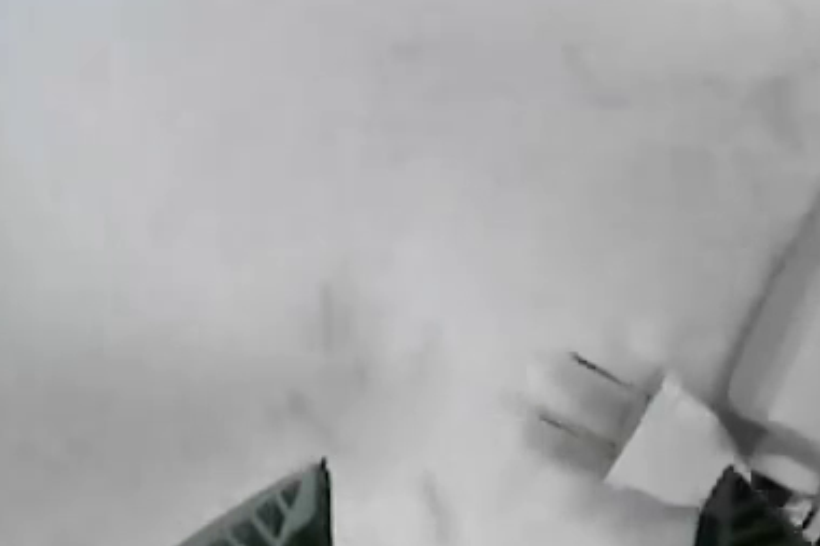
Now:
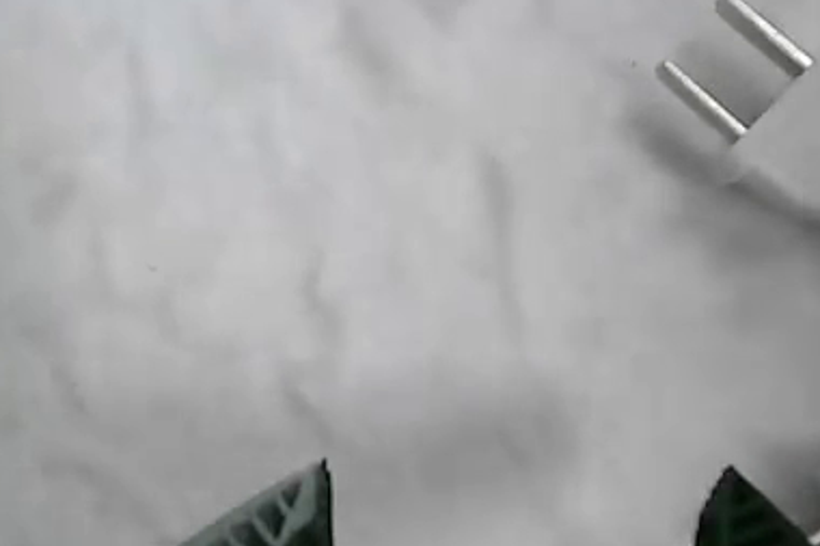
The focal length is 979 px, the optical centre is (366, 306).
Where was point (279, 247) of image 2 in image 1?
out of view
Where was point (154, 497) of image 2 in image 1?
out of view
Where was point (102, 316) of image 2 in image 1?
out of view
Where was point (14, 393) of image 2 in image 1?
out of view
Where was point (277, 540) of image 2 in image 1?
on the gripper
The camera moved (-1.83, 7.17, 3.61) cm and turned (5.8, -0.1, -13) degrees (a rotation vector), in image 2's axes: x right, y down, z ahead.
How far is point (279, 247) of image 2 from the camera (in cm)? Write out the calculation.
Match in image 1: out of view, so can't triangulate
Estimated depth ≈ 14.0 cm
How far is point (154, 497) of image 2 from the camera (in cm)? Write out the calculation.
Match in image 1: out of view, so can't triangulate
Estimated depth ≈ 14.4 cm
